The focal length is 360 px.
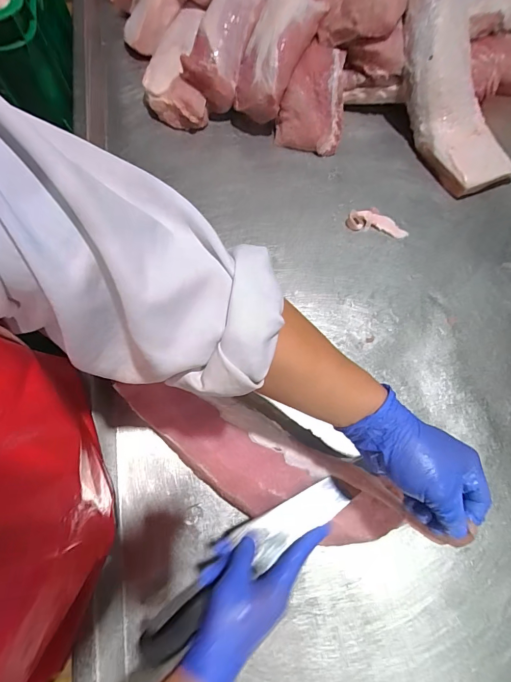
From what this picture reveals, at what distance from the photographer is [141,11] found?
75.2cm

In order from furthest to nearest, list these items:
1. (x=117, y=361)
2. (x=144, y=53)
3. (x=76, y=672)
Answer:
(x=144, y=53), (x=76, y=672), (x=117, y=361)

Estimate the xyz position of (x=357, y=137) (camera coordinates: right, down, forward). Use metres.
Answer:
(0.206, -0.412, 0.740)

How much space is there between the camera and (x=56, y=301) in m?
0.204

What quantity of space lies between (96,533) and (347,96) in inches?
33.89

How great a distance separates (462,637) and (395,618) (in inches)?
3.18

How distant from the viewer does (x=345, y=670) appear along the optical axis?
42.4 centimetres

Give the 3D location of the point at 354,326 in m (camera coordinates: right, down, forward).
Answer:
(0.157, -0.024, 0.576)

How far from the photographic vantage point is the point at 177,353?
26.1cm

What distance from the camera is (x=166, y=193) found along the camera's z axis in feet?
0.802

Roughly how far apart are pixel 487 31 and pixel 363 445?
0.990 metres

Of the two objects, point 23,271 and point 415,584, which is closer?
point 23,271

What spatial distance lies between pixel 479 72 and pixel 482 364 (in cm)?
62.8

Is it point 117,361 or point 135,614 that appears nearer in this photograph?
point 117,361

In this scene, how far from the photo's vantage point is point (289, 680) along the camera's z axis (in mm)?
420

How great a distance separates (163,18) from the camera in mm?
732

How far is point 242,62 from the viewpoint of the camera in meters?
0.666

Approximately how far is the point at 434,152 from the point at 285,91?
29.8cm

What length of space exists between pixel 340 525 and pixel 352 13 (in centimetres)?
83.6

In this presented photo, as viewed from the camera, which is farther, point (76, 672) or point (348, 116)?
point (348, 116)

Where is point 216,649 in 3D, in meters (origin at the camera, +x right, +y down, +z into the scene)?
(-0.034, 0.269, 0.318)

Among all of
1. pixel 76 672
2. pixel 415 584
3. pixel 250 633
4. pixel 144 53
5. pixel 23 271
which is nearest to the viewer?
pixel 23 271

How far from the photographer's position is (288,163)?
2.280ft
